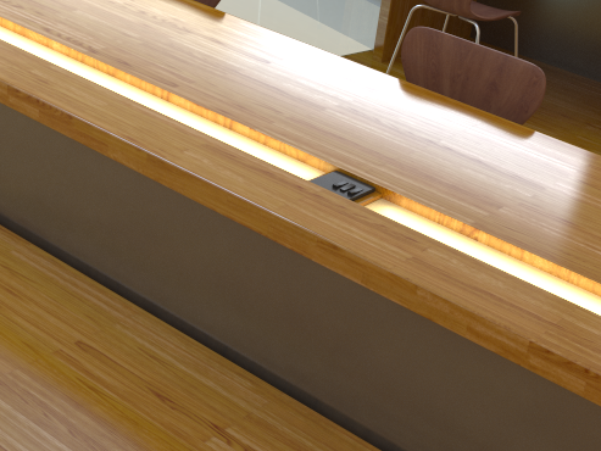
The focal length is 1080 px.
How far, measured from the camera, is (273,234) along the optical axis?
179 cm

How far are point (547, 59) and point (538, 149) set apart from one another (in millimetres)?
2751

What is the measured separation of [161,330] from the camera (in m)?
2.00

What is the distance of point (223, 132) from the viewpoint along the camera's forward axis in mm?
2110

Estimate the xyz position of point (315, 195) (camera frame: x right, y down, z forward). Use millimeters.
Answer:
(26, -51, 1855)

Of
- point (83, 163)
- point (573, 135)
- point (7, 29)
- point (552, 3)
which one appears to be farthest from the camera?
point (552, 3)

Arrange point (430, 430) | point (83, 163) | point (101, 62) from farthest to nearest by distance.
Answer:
point (101, 62)
point (83, 163)
point (430, 430)

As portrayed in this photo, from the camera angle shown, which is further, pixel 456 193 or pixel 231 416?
pixel 456 193

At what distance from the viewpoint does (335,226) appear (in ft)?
5.78

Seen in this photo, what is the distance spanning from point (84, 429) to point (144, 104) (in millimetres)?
719

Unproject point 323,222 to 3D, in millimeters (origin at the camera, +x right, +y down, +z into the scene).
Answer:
(38, -5, 1770)

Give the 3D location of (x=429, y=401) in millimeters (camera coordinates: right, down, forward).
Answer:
(202, 273, 1693)

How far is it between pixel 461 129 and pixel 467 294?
0.68 meters

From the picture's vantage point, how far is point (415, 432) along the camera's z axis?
1.73 m

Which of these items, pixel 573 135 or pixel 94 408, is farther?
pixel 573 135

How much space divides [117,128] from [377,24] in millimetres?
2736

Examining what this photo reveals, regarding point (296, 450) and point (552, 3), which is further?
point (552, 3)

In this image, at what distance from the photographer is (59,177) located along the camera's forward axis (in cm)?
214

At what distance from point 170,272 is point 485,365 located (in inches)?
26.0

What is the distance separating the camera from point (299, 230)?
1751 mm

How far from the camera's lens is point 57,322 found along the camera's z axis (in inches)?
78.3

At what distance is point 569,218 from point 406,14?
2750 millimetres

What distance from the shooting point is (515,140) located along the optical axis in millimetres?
2207
